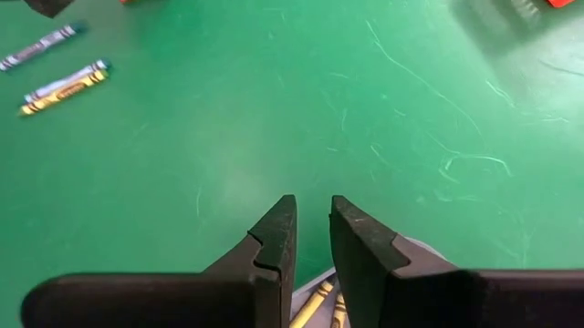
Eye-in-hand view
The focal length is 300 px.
To point the jaws dead-on at the yellow crayon @ (61, 94), how much should they move horizontally and vertically in the gripper's own frame in centimeters? Answer in a sentence. -> Translate 22.3 centimeters to the left and 1.9 centimeters up.
find the forward offset of the yellow crayon @ (61, 94) from the fingertips along the approach axis
In centimeters, please. Tell me briefly. -> 18.3 centimeters or so.
